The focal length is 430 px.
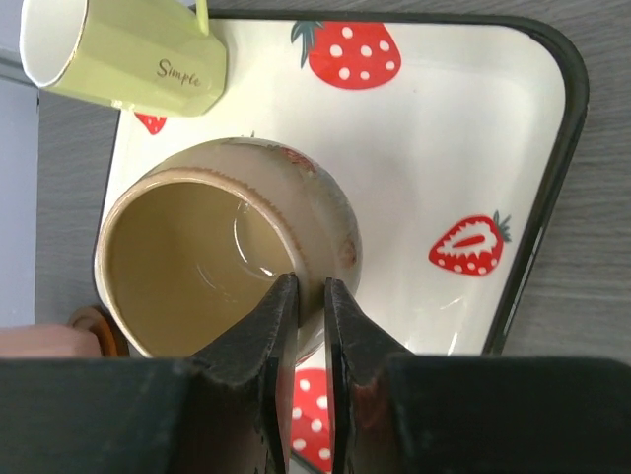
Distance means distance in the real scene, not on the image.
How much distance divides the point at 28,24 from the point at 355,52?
0.659 ft

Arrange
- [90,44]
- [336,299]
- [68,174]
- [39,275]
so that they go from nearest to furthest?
[336,299] → [90,44] → [68,174] → [39,275]

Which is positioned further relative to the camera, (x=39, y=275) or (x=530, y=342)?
(x=39, y=275)

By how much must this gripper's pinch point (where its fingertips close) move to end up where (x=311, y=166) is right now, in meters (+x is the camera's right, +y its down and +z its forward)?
(0.000, -0.045, 0.015)

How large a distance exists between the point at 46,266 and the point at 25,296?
0.389 ft

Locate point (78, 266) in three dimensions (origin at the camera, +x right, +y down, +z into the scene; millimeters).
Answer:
(-251, 31, 451)

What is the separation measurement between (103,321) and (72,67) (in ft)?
0.82

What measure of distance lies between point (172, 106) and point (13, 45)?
376 millimetres

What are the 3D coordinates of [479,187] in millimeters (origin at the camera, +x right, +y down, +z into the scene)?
(82, -25, 213)

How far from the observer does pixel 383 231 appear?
244mm

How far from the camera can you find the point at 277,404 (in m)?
0.08

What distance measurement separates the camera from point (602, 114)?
7.38 inches

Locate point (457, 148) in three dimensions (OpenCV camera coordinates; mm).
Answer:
(74, -46, 219)

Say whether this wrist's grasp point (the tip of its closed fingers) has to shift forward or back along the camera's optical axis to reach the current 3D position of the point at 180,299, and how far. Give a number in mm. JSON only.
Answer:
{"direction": "forward", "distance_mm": 39}

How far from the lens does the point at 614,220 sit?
0.606 ft

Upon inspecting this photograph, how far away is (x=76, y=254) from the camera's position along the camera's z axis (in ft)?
1.49

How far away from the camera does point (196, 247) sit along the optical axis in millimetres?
197

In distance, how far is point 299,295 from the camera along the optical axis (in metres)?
0.14

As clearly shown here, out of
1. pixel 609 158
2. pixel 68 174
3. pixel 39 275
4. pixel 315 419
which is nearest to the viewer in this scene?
pixel 609 158

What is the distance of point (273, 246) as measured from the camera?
7.88 inches

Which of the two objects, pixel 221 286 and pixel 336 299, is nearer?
pixel 336 299

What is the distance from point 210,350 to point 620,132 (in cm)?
19.5

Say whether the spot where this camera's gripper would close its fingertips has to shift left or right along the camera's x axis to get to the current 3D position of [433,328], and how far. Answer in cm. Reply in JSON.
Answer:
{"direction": "right", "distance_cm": 6.5}

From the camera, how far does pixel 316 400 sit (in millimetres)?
268

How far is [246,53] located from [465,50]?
0.16 m

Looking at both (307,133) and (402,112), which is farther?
(307,133)

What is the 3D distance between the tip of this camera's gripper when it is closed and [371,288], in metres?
0.10
